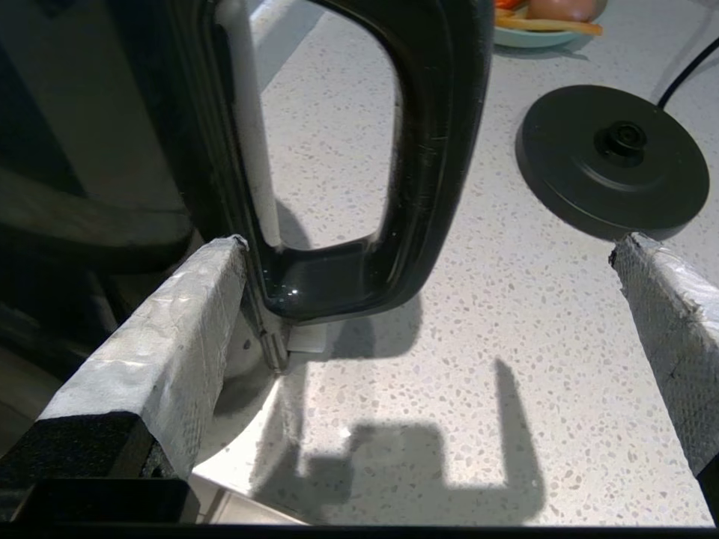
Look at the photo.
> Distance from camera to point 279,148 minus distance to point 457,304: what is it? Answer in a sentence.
Along the viewing axis, point 279,148 lies beyond point 457,304 by 1.9 inches.
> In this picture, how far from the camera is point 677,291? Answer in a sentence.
From the viewpoint of this photo, point 677,291 is 3.8 inches away.
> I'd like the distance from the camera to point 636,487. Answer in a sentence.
The depth of point 636,487 is 9.5 inches.
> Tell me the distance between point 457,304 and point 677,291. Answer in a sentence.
In the real scene, point 457,304 and point 677,291 are separated by 7.4 inches, point to point.
